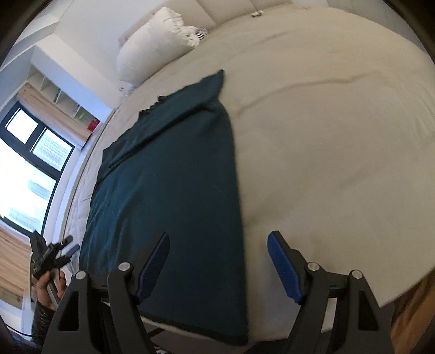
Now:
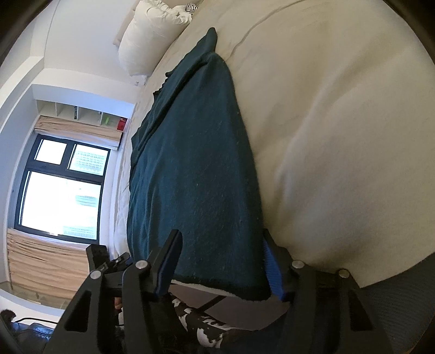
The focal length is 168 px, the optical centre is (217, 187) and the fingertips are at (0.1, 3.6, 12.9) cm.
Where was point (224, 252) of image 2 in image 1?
[206, 304]
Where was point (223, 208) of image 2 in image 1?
[208, 268]
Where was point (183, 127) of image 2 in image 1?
[170, 169]
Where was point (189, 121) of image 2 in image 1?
[179, 166]
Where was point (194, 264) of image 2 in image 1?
[169, 307]
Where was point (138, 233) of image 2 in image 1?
[97, 255]
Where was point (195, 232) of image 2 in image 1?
[172, 278]
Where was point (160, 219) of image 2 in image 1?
[130, 258]
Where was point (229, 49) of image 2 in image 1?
[236, 105]
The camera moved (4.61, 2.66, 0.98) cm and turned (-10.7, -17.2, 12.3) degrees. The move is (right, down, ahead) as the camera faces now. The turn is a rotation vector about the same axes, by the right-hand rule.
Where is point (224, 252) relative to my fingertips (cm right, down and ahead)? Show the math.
In image 1: (206, 304)
Lens distortion: large, but it has little effect on this depth
Corrected for the turn = (206, 304) rotated by (10.7, 17.2, -12.3) degrees = (276, 261)
Parallax in x = 276 - 224 = 52 px
Pixels from centre = 276 - 217 = 59 px
Depth = (focal length * move right - pixels from centre * move ahead) / parallax = (168 * 4.61 - 59 * 0.98) / 52 = (774.48 - 57.82) / 52 = 716.66 / 52 = 13.8 cm
Right of the camera ≈ 0.7 cm
Down from the camera ≈ 5.6 cm
From the fingertips = (right, down, depth) - fingertips = (0.7, 5.6, 13.8) - (0.1, 3.6, 12.9) = (0.6, 2.0, 0.9) cm
Between the fingers? no
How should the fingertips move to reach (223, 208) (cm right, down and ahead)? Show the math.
In image 1: (208, 268)
Lens distortion: small
Corrected for the turn = (208, 268) rotated by (10.7, 17.2, -12.3) degrees = (272, 229)
Parallax in x = 272 - 223 = 49 px
Pixels from centre = 272 - 217 = 55 px
Depth = (focal length * move right - pixels from centre * move ahead) / parallax = (168 * 4.61 - 55 * 0.98) / 49 = (774.48 - 53.9) / 49 = 720.58 / 49 = 14.7 cm
Right of the camera = (x - centre x) * depth / focal length = (223 - 217) * 14.7 / 168 = 0.5 cm
Down from the camera = (y - centre y) * depth / focal length = (208 - 187) * 14.7 / 168 = 1.8 cm
From the fingertips = (right, down, depth) - fingertips = (0.5, 1.8, 14.7) - (0.1, 3.6, 12.9) = (0.4, -1.8, 1.8) cm
Between the fingers? no
